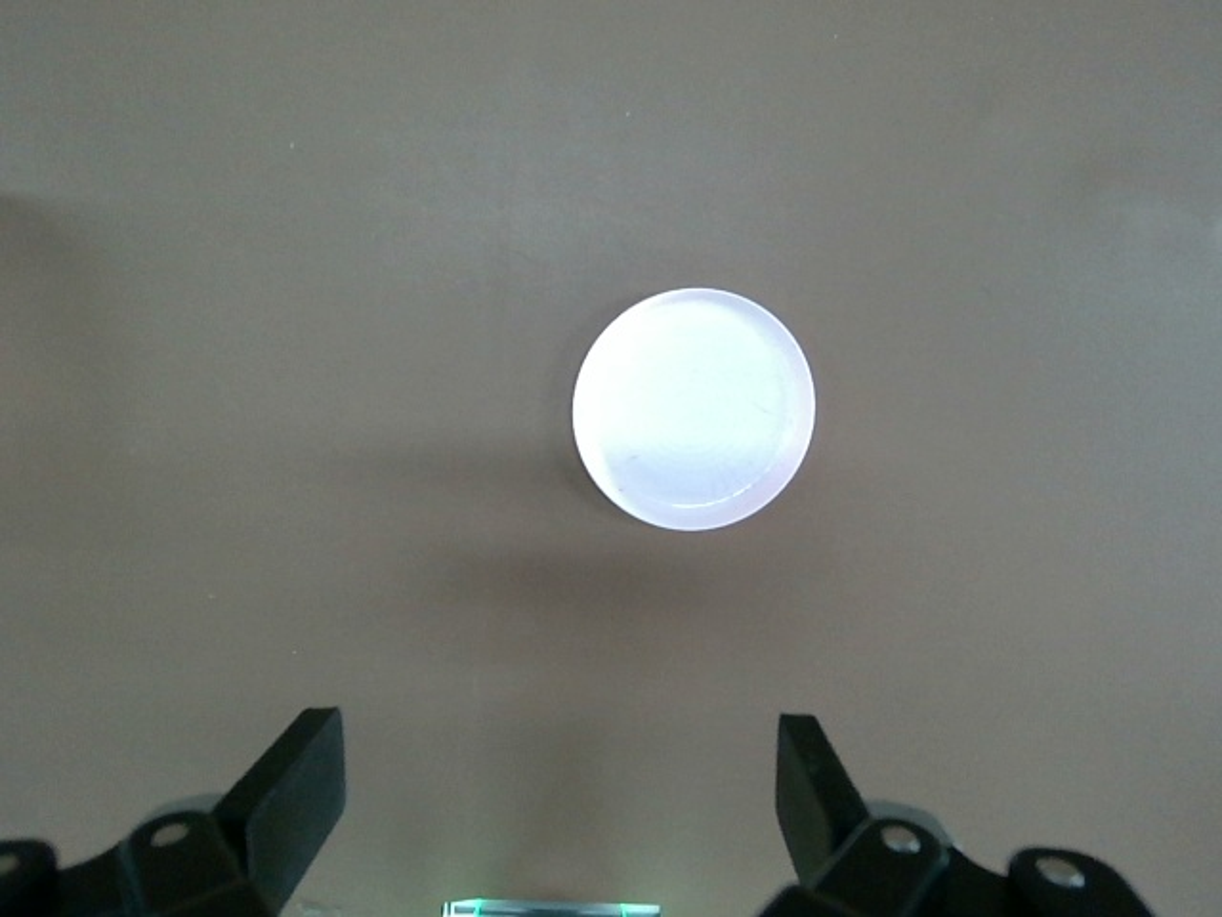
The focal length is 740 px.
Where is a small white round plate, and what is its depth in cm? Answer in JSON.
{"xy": [694, 396], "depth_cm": 57.4}
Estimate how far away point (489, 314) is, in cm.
55.5
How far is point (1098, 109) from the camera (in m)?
0.55
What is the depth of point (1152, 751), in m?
0.67
